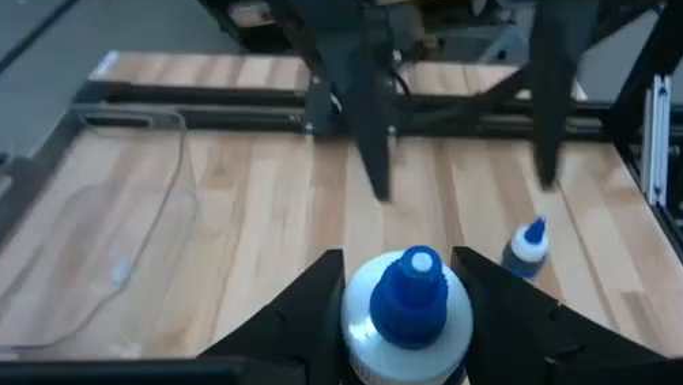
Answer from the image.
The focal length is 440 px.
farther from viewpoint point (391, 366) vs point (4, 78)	point (4, 78)
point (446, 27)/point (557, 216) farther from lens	point (557, 216)
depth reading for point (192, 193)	0.525 m
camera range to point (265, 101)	0.625 m
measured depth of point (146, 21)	2.716 m
